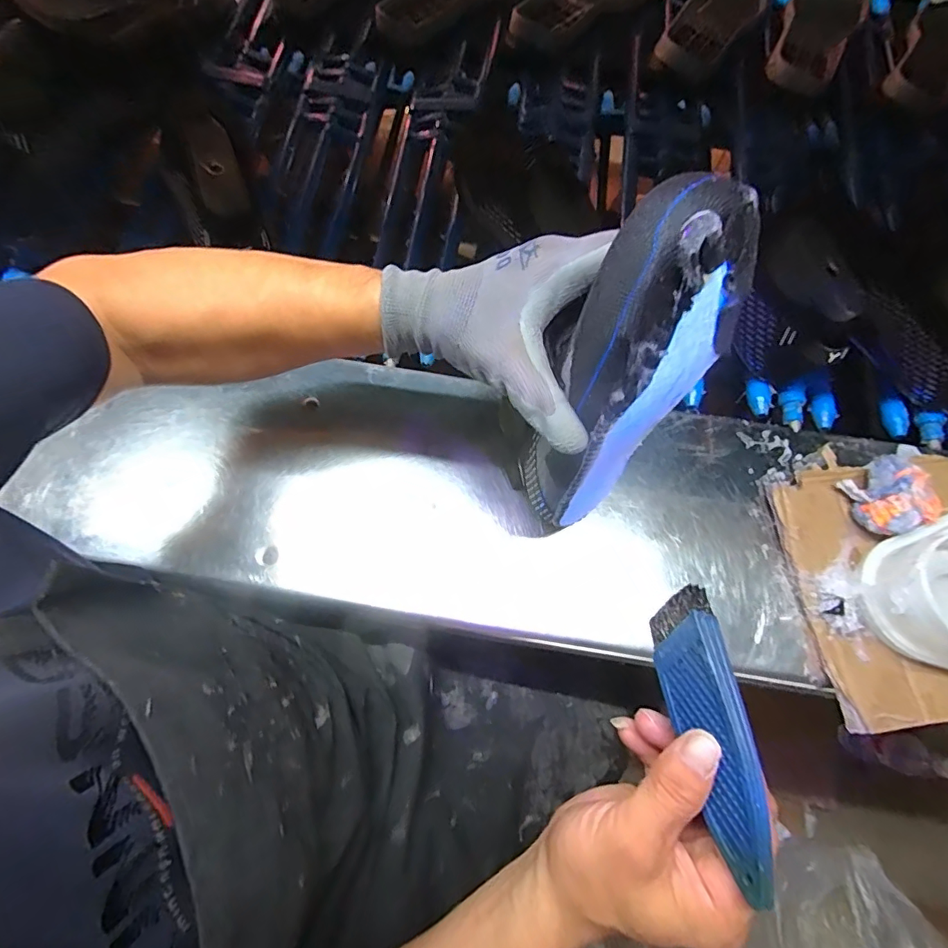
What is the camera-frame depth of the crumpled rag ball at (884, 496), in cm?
41.9
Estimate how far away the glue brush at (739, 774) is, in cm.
24.3
